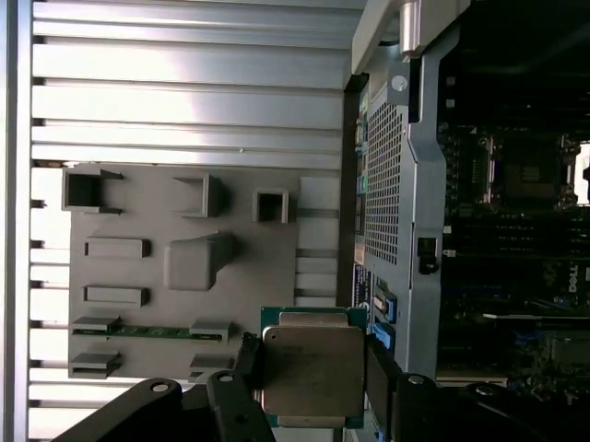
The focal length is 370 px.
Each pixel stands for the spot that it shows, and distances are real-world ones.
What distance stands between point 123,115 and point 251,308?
0.226 m

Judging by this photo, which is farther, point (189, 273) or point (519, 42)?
point (519, 42)

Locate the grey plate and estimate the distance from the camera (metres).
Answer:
(268, 277), 0.358 metres

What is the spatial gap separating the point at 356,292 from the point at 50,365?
0.313m

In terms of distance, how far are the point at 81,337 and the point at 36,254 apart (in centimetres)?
9.4

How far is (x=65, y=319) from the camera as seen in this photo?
360mm

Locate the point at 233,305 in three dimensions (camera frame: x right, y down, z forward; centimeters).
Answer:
(-5.8, 7.6, 35.8)

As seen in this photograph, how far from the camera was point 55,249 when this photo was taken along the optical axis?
1.174 ft

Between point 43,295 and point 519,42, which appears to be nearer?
point 519,42

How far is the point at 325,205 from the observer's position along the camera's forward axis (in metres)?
0.362

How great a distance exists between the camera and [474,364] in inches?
13.76

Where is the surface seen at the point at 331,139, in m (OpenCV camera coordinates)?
(0.038, -0.087, 0.360)

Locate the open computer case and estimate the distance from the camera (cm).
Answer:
(406, 184), 20.6 cm

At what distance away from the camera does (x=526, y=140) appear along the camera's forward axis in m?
0.344

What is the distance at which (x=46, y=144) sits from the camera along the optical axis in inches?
13.95

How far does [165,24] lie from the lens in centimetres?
35.4

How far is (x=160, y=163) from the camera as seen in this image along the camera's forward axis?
358 mm

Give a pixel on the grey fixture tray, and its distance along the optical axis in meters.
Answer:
(185, 305), 0.356 meters

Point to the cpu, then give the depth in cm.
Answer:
(309, 369), 15.1 cm

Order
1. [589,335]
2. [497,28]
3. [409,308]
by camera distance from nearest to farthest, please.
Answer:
[409,308] < [497,28] < [589,335]

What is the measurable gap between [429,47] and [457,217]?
186mm
